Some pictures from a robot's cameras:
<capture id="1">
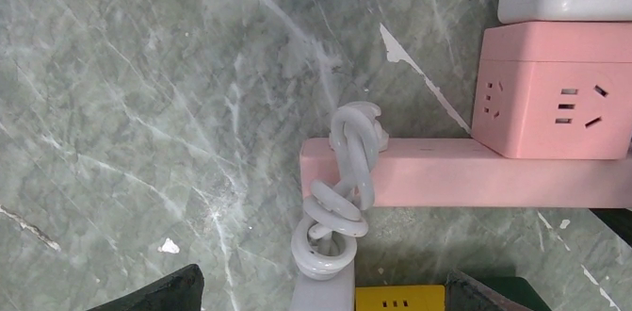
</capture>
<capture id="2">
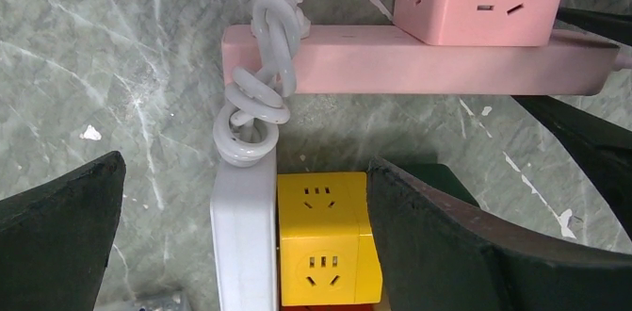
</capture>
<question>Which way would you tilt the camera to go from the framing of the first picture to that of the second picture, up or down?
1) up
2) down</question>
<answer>2</answer>
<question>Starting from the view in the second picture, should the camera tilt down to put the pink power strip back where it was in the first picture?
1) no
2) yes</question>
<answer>1</answer>
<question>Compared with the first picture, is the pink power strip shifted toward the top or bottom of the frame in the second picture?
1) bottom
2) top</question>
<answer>2</answer>
